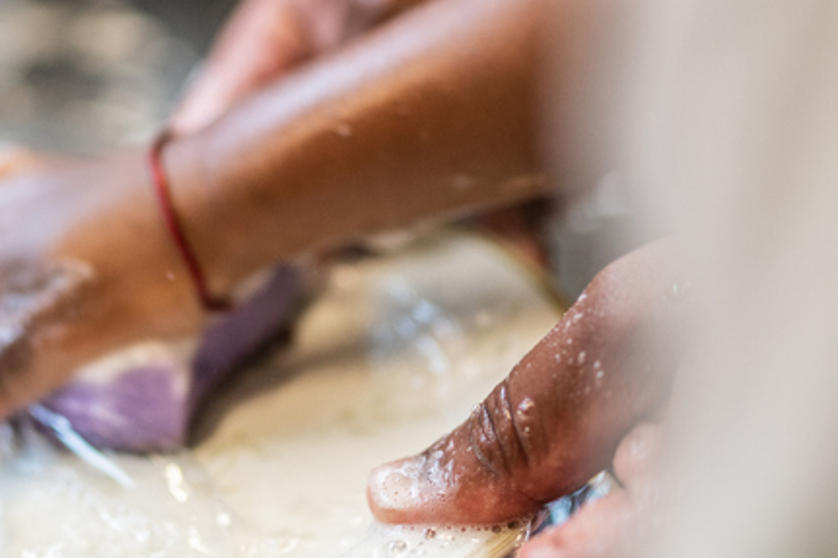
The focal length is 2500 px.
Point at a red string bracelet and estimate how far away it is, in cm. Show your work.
Position in the image: (177, 222)
Opposite edges: (150, 139), (210, 312)
Apparent size = √((210 - 150)² + (312 - 139)²) = 183 px
True size ≈ 4.6 cm
Distance = focal length · true size / apparent size = 2500 · 4.6 / 183 = 62.8 cm
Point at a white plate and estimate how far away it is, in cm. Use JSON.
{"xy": [189, 510], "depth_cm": 57.5}
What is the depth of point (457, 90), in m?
0.617
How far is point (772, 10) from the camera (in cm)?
36.5
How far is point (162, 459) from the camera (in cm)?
59.7
